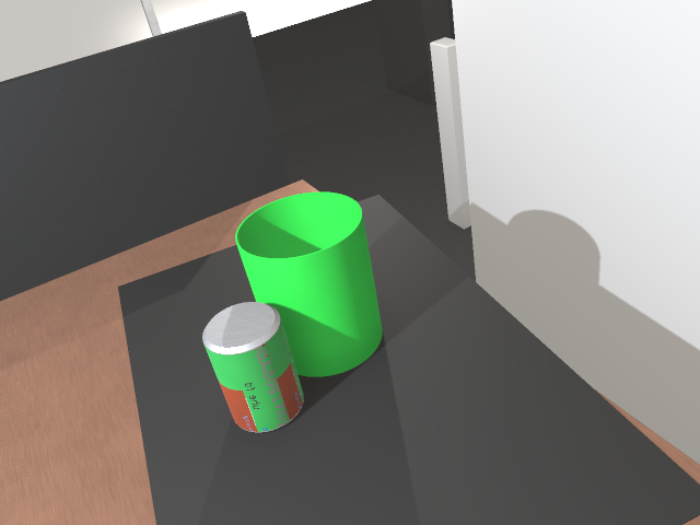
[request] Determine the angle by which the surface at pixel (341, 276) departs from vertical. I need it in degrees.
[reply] 1
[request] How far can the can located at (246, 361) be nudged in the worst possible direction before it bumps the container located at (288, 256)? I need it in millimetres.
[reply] 11
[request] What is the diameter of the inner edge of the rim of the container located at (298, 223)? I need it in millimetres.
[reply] 126
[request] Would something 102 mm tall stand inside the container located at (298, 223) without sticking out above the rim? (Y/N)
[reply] Y
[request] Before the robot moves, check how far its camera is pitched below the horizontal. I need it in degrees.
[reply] 33
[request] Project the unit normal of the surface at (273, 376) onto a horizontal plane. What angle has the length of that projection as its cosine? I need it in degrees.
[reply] 0
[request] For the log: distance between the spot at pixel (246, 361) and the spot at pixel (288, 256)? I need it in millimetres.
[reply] 188
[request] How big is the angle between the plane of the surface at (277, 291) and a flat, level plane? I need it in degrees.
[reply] 89
